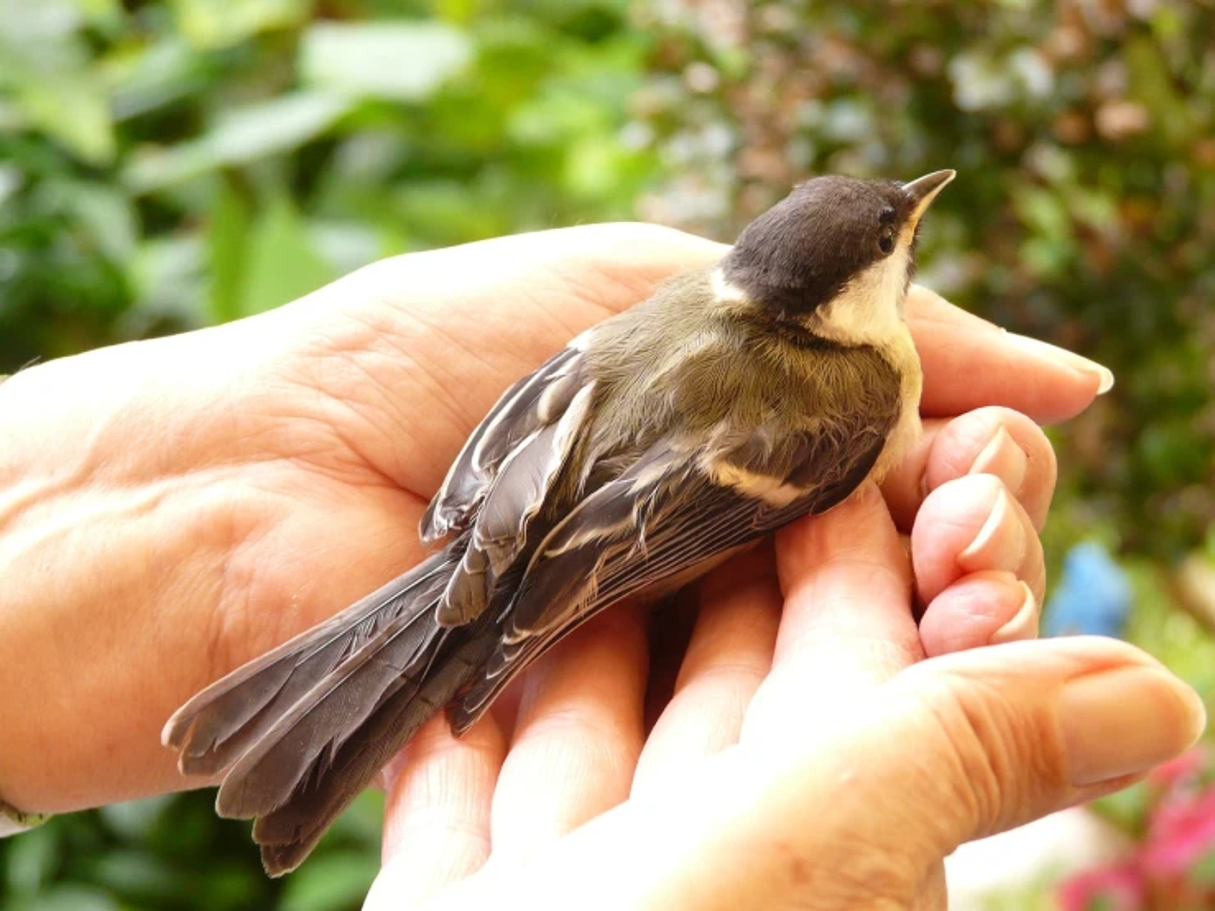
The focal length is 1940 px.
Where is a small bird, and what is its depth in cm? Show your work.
Position in the image: (597, 500)
Edges: (222, 796), (952, 178)
Span in the image = sqrt((952 - 222)^2 + (796 - 178)^2) = 956 px
Real span ≈ 12.3 cm
Depth = focal length * real span / span in the image = 1940 * 12.3 / 956 = 25.0 cm
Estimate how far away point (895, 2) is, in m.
0.325
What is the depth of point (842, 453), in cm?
25.1
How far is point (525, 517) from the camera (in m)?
0.246
